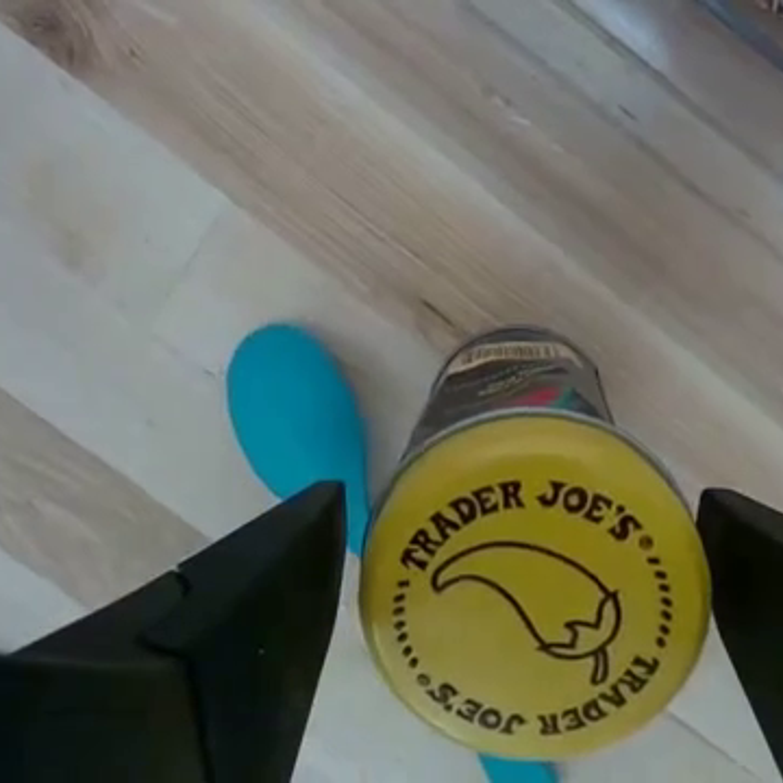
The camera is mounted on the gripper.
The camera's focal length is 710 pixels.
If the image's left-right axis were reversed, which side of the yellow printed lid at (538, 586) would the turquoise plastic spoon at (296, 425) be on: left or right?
Right

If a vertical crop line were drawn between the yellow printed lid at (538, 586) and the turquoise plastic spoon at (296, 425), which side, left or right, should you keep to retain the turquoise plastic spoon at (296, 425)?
Left

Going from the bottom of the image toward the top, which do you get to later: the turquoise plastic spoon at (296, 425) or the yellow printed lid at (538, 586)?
The turquoise plastic spoon

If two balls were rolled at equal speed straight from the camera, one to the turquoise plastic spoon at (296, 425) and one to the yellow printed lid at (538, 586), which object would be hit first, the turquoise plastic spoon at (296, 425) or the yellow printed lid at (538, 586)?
The yellow printed lid

